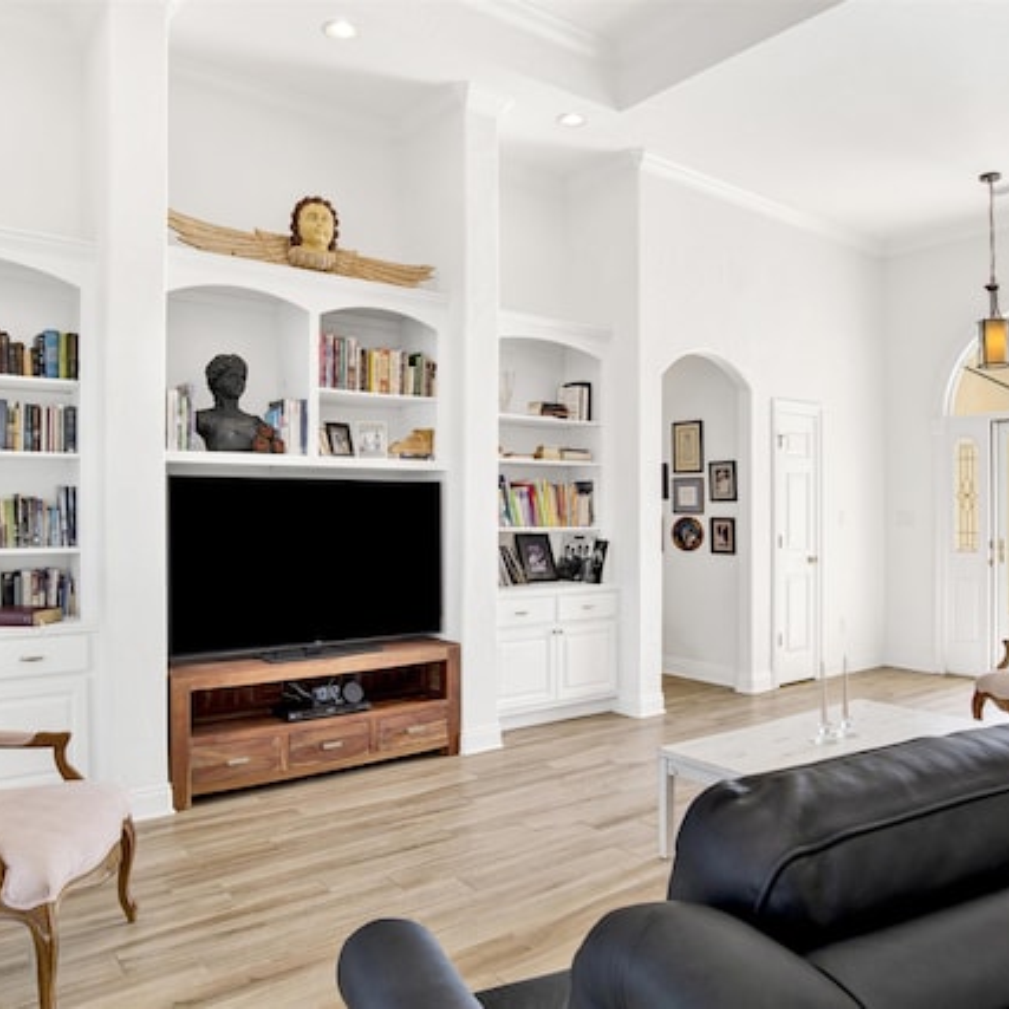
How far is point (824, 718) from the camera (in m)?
3.46
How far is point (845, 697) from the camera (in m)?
3.57
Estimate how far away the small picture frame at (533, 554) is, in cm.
560.9
